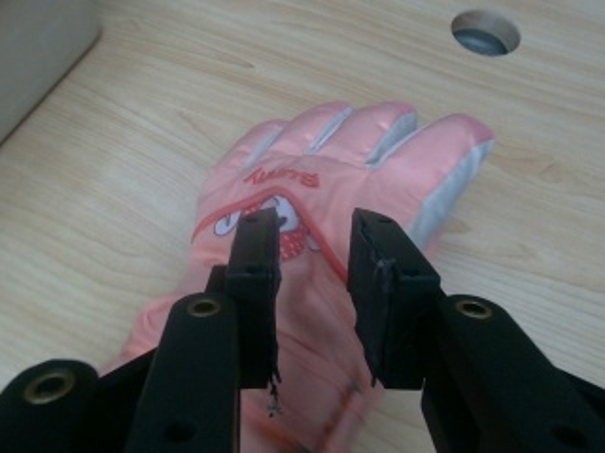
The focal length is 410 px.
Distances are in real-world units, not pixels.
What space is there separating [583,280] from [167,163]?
9.56 inches

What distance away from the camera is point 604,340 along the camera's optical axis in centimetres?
21.7

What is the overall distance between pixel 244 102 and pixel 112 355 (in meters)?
0.173

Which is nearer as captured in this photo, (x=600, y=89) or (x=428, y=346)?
(x=428, y=346)

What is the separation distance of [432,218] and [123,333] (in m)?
0.156

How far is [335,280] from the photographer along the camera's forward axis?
136mm

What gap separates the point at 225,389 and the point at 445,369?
38 mm

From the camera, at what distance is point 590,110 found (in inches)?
11.21

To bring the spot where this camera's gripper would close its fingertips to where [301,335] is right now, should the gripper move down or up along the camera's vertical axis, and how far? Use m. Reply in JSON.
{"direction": "down", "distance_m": 0.028}

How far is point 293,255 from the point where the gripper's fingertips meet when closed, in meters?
0.024

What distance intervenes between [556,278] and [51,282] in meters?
0.270

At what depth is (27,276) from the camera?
0.686ft

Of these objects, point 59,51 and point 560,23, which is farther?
point 560,23

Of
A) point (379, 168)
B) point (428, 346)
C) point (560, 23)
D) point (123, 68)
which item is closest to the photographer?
point (428, 346)

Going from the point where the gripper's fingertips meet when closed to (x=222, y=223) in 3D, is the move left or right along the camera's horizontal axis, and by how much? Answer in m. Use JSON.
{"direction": "left", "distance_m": 0.032}

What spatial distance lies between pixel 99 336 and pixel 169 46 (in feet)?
0.675

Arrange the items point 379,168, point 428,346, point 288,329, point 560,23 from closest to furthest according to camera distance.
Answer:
point 428,346 < point 288,329 < point 379,168 < point 560,23

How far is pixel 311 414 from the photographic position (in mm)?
127

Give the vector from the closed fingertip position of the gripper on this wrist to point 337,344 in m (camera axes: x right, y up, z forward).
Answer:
(0.010, -0.031, 0.018)

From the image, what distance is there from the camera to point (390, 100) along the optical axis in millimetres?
278

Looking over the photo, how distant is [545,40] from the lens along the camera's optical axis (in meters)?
0.312

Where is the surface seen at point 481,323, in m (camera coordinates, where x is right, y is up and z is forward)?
(0.029, -0.016, 0.070)

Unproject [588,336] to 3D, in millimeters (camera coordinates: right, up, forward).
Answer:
(144, -56, 217)

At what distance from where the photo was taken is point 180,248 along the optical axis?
8.76 inches

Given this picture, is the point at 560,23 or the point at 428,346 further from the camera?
the point at 560,23

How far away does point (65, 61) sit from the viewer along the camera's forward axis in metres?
0.262

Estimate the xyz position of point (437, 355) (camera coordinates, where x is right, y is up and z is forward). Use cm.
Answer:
(2.3, -2.2, 7.3)
